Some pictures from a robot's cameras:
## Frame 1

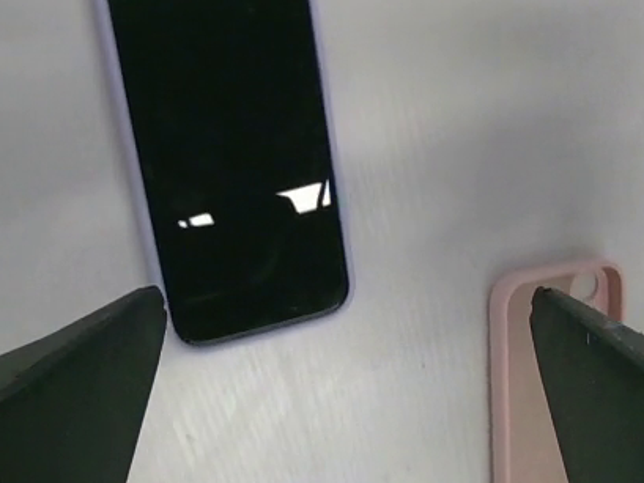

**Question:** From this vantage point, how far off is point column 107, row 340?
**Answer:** Approximately 0.119 m.

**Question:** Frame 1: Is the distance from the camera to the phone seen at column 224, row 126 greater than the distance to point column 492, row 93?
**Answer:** No

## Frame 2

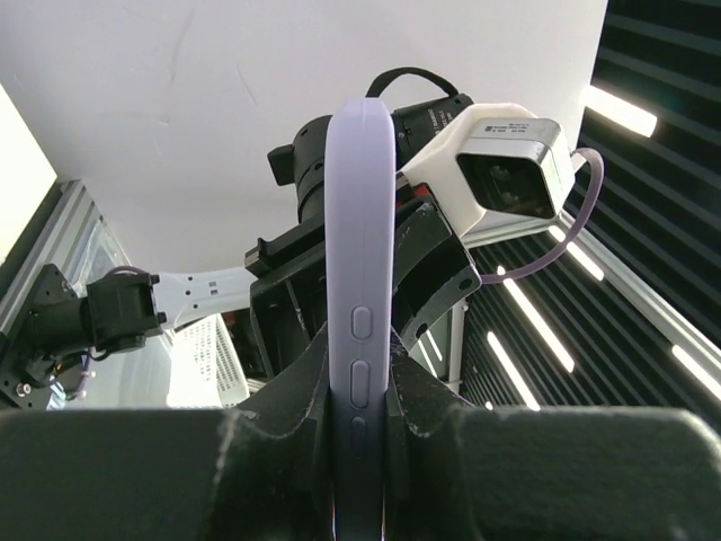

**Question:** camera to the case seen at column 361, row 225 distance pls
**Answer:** About 0.078 m from the camera.

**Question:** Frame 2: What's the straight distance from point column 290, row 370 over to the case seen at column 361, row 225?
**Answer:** ~0.040 m

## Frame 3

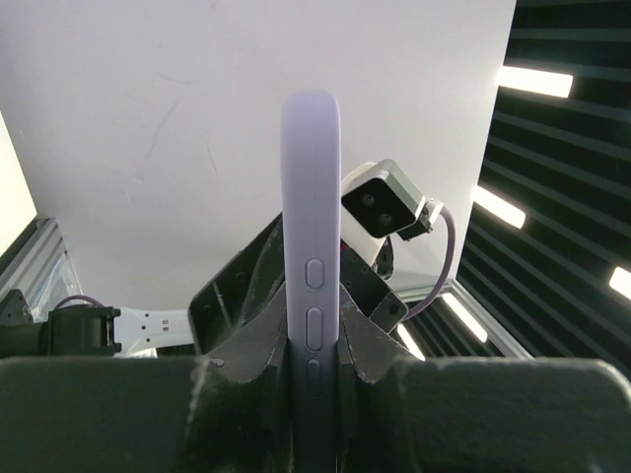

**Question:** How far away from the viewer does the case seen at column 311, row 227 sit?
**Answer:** Close to 0.079 m.

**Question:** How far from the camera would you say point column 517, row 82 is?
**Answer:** It's roughly 2.064 m from the lens.

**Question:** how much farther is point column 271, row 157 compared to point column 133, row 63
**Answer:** Just about 0.125 m.

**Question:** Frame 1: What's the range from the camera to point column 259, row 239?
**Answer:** It's 0.234 m away.

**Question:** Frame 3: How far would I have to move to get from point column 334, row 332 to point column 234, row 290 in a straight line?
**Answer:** The distance is about 0.167 m.

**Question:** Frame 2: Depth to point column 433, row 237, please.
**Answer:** Approximately 0.207 m.

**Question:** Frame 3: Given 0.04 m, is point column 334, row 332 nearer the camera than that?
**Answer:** No

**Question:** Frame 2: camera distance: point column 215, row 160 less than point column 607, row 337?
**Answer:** Yes

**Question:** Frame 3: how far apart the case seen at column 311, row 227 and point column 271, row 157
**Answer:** ~0.710 m

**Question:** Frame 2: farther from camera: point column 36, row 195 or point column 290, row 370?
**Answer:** point column 36, row 195

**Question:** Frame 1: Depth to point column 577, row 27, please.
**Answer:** Its depth is about 0.280 m.

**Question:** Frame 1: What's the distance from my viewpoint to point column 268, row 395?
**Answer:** 0.255 m, roughly.

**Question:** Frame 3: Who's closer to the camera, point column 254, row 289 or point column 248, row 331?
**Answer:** It's point column 248, row 331.

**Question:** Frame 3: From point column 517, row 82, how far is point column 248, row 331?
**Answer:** Approximately 2.419 m.

